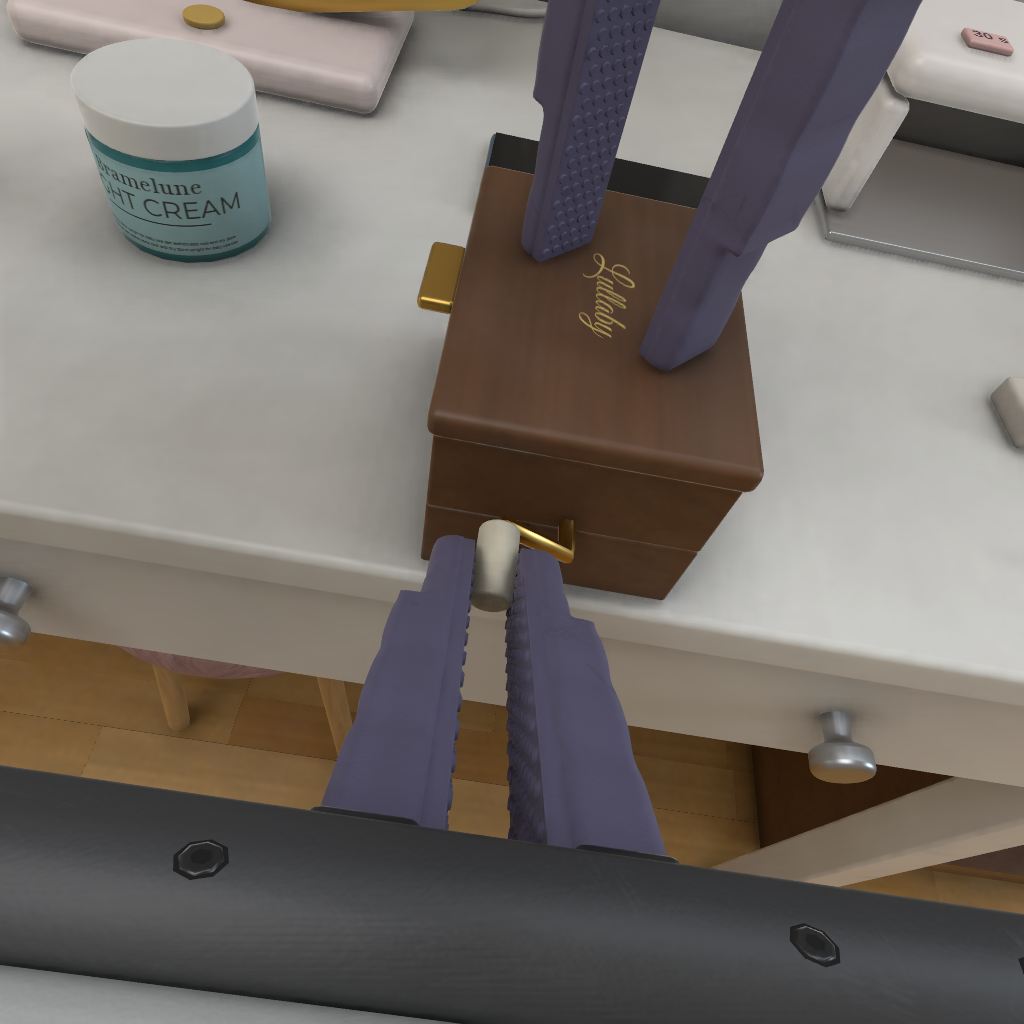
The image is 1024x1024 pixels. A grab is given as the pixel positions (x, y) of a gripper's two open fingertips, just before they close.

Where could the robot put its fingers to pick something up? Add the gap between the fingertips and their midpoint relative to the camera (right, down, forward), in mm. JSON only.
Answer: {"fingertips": [[65, 159], [288, 148]], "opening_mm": 90, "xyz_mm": [-143, -155, 310]}

